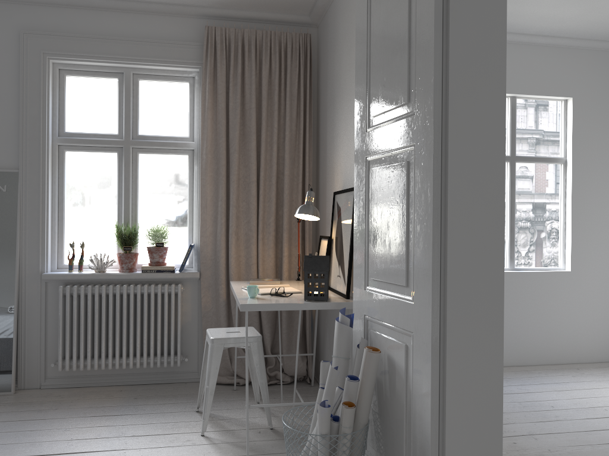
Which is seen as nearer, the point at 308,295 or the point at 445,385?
the point at 445,385

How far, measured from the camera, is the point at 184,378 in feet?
12.9

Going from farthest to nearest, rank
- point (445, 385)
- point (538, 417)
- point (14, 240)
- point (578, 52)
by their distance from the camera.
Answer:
point (578, 52) > point (14, 240) > point (538, 417) > point (445, 385)

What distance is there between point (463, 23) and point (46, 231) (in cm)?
315

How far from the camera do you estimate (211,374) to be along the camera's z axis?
2.97 m

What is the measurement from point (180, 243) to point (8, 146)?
138cm

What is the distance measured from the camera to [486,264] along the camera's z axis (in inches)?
75.6

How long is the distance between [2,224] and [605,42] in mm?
5013

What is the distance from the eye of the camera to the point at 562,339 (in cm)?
454

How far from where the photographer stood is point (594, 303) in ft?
15.1

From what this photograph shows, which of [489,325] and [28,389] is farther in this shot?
[28,389]

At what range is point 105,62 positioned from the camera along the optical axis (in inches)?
151

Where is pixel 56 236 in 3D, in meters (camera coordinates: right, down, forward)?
(-1.81, 0.08, 3.85)

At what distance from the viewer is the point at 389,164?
7.17ft

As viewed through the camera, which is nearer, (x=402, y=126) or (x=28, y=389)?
(x=402, y=126)

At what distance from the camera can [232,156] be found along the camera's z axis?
12.7 ft

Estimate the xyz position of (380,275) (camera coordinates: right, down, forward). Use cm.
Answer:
(33, 21, 225)

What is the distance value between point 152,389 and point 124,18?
270cm

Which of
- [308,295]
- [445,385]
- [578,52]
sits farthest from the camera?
[578,52]

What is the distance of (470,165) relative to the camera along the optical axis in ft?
6.25

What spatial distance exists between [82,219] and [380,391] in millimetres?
2699

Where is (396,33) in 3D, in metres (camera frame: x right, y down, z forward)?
(0.37, -0.78, 2.14)

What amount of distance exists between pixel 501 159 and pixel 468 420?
0.96 m
